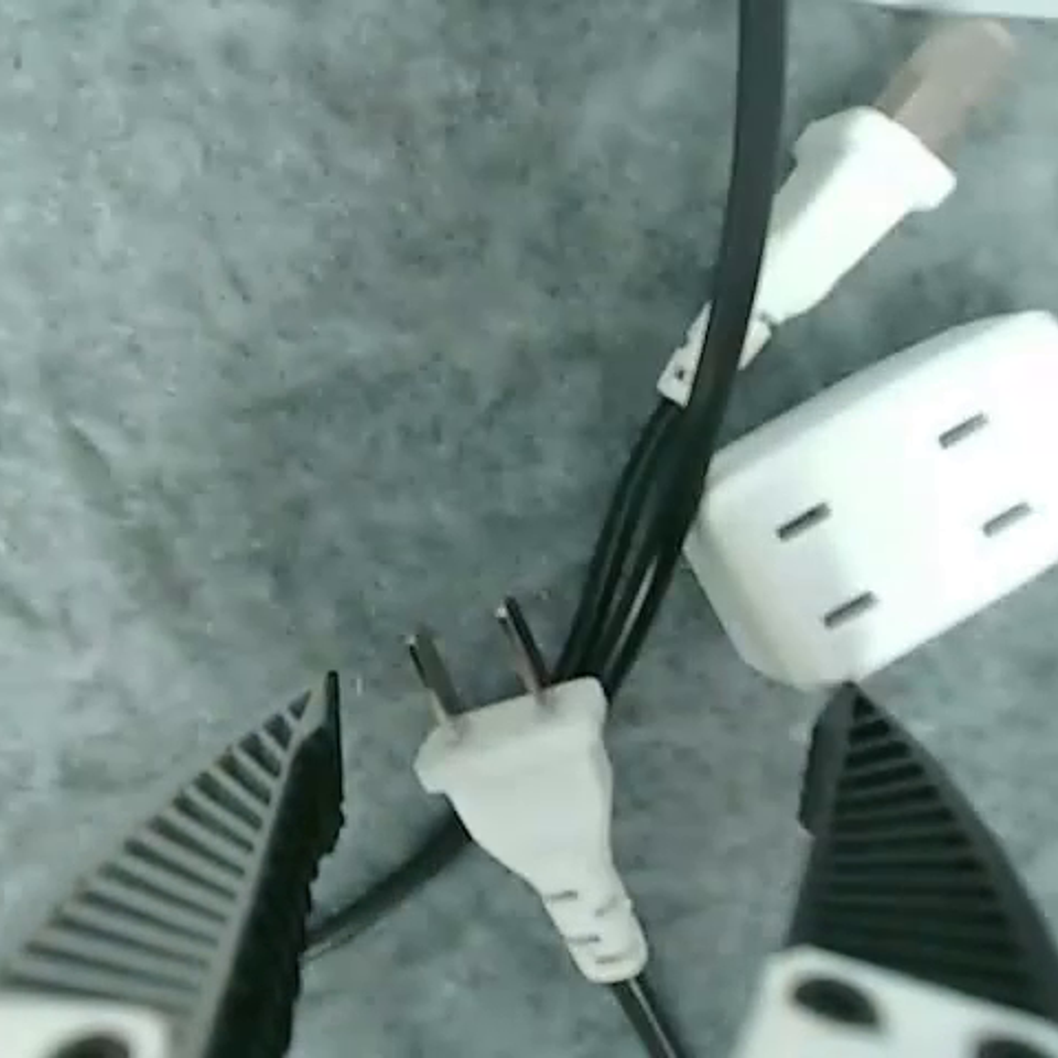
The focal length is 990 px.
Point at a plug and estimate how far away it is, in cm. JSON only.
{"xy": [521, 765], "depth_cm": 12.3}
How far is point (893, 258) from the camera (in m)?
0.136
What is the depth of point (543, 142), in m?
0.134
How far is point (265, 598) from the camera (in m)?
0.139
